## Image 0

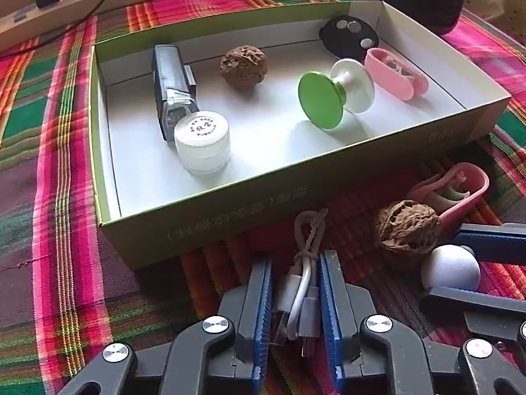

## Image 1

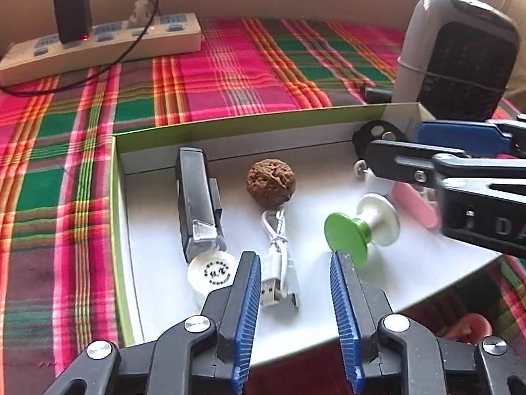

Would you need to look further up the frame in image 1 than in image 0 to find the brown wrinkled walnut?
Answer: no
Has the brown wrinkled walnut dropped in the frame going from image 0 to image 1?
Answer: yes
